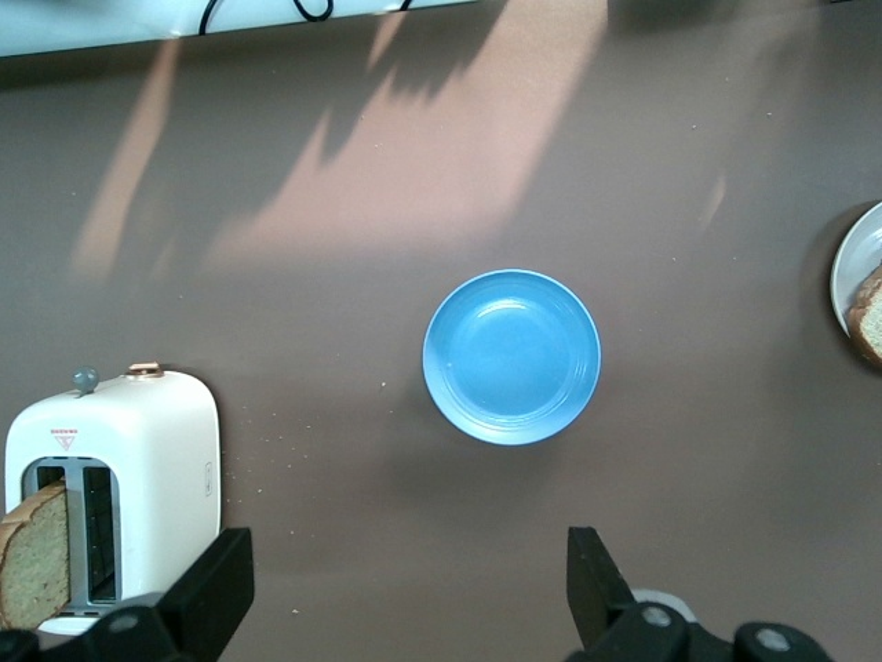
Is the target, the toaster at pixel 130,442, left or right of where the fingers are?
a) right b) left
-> b
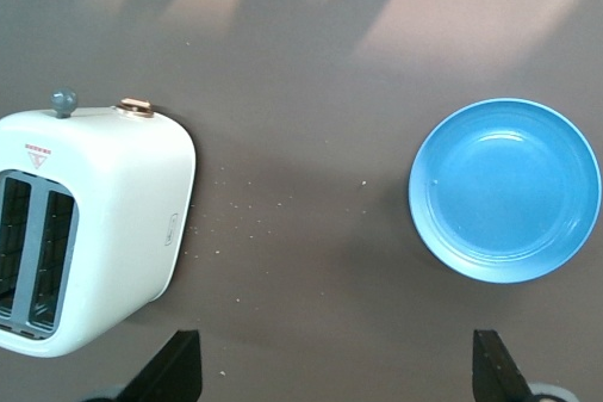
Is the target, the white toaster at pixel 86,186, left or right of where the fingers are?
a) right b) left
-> b
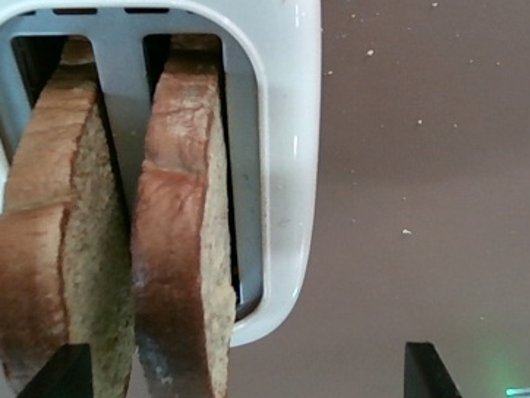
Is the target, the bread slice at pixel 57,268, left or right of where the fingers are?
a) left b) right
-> a
